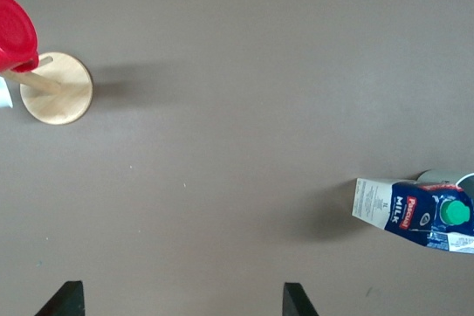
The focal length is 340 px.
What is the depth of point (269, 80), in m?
0.602
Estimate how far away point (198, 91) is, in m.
0.603
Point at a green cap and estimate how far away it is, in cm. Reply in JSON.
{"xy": [455, 212], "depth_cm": 42.3}
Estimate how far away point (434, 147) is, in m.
0.616
